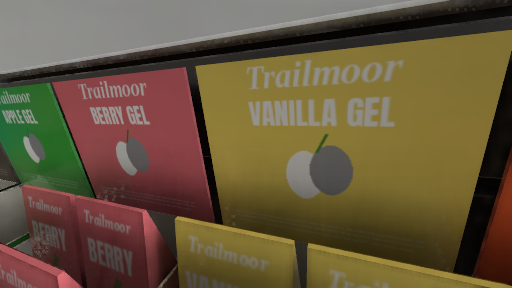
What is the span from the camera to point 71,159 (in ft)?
0.620

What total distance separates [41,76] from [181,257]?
0.246 metres

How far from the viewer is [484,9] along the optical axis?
0.092 metres

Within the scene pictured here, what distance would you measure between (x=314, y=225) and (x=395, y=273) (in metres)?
0.056

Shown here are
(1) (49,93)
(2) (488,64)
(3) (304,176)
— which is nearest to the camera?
(2) (488,64)

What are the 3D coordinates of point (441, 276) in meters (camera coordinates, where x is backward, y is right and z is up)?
(-0.061, 0.051, -0.036)

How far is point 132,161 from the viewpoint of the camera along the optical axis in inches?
6.27

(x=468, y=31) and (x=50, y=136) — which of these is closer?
(x=468, y=31)

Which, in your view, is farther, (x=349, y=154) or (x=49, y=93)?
(x=49, y=93)

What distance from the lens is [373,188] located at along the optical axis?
10.1 centimetres

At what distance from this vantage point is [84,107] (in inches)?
6.24

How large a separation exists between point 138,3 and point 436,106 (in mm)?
135

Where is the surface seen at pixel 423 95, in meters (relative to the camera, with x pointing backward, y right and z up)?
(-0.082, 0.062, 0.018)

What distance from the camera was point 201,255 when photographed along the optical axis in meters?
0.093

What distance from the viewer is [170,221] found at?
16.7cm

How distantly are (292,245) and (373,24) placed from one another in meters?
0.104

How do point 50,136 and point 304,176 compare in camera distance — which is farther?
point 50,136

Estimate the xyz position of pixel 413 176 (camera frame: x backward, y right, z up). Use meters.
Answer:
(-0.093, 0.066, -0.014)

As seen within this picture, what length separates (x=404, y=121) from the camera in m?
0.087

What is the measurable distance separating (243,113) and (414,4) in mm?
76

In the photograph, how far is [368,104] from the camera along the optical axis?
3.55 inches

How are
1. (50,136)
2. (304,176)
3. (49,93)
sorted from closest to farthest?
(304,176), (49,93), (50,136)

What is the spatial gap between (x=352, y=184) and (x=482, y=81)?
5.9 centimetres
